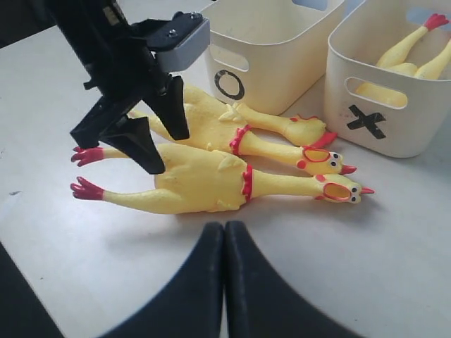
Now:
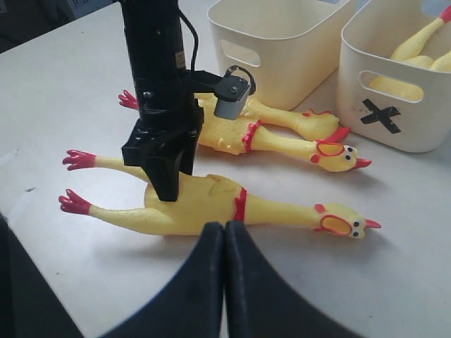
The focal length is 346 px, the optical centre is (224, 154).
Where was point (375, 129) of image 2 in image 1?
[361, 134]
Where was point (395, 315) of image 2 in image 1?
[380, 318]
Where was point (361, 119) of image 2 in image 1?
[348, 124]
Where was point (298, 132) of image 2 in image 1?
[286, 136]
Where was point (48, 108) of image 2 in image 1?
[34, 111]
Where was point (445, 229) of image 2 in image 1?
[429, 233]
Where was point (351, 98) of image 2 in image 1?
[337, 104]
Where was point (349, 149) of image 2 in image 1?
[334, 156]
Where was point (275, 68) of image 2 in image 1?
[264, 73]
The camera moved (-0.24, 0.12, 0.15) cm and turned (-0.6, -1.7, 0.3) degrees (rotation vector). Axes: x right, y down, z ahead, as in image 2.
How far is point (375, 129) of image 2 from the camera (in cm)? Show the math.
Same point in image 1: (361, 134)
Lens distortion: small
Corrected for the turn = (361, 134) rotated by (0.6, 1.7, -0.3) degrees = (373, 129)
Disparity in x = 373 − 375 = -2 px, too small to triangulate
Depth ≈ 49.8 cm
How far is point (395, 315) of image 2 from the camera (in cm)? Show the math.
Same point in image 1: (380, 318)
Lens distortion: small
Corrected for the turn = (380, 318) rotated by (0.6, 1.7, -0.3) degrees = (393, 315)
Disparity in x = 393 − 395 = -2 px, too small to triangulate
Depth ≈ 35.6 cm
